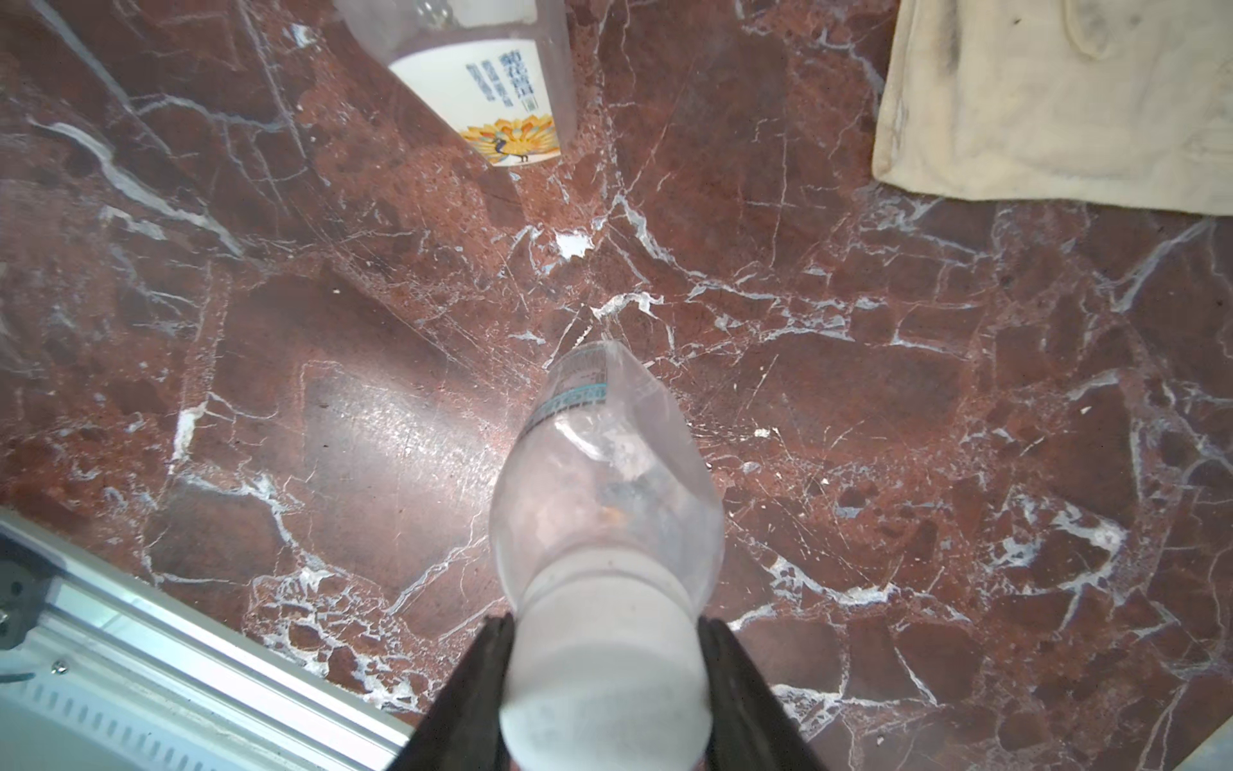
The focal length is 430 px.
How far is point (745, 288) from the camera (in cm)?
25.3
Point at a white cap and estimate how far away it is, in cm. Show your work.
Position in the image: (605, 702)
Opposite edges: (510, 659), (702, 659)
Apparent span = 702 - 510 = 192 px
Actual span ~ 3.5 cm
Distance from the camera = focal length * actual span / apparent span = 430 * 3.5 / 192 = 7.8 cm
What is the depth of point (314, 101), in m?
0.236
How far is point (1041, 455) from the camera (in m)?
0.272
